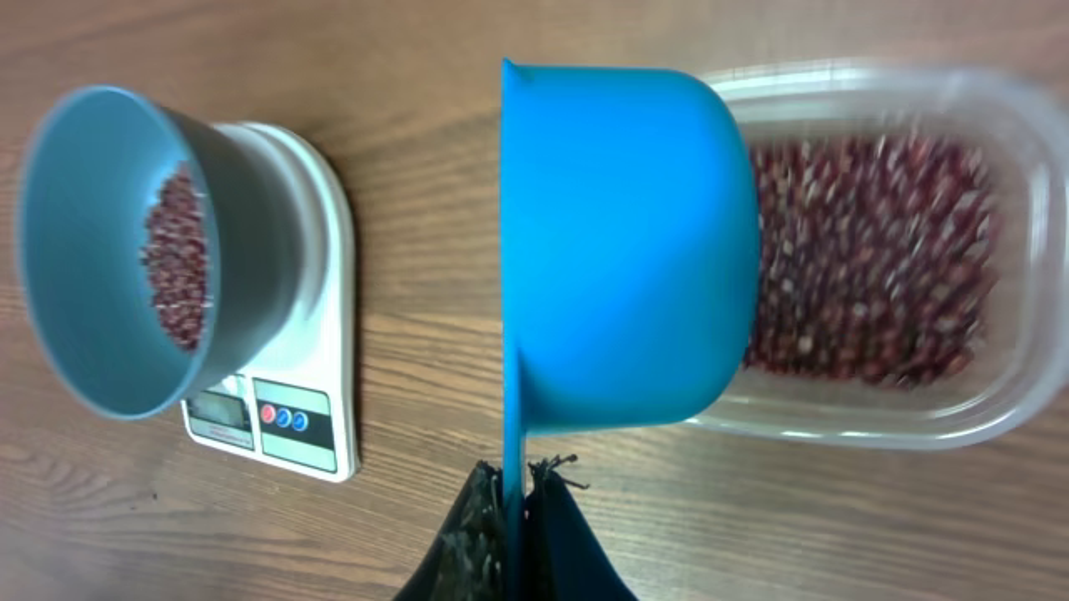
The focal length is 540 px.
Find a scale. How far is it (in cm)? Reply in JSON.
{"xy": [273, 416], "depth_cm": 34.9}
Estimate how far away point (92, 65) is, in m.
0.43
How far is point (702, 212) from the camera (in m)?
0.09
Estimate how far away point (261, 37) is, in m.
0.35
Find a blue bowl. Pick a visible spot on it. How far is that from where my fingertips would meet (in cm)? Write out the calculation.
Where the fingertips would meet: pixel (528, 497), depth ≈ 9.5 cm
Blue bowl: pixel (112, 144), depth ≈ 30.4 cm
Ahead = object depth - fingertip depth = 30.4 - 9.5 = 20.9 cm
Right of the fingertips ≈ -23.7 cm
Down from the fingertips ≈ -12.2 cm
Distance = sqrt(ahead^2 + right^2 + down^2) = sqrt(20.9^2 + (-23.7)^2 + (-12.2)^2) = 33.9 cm
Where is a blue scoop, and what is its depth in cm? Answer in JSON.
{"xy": [632, 244], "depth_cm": 8.6}
